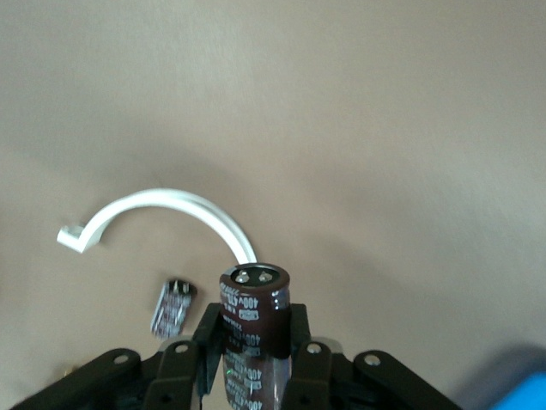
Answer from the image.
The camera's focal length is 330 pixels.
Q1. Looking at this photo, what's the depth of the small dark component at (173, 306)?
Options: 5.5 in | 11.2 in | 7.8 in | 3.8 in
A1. 11.2 in

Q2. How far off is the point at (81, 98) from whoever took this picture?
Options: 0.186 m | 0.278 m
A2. 0.278 m

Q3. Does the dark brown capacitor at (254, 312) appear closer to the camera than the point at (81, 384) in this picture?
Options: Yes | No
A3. No

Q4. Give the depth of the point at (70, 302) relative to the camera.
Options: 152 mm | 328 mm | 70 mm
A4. 328 mm

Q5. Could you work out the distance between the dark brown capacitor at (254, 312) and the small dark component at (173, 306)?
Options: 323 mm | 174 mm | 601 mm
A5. 174 mm

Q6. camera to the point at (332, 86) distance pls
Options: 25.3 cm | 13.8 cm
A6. 25.3 cm

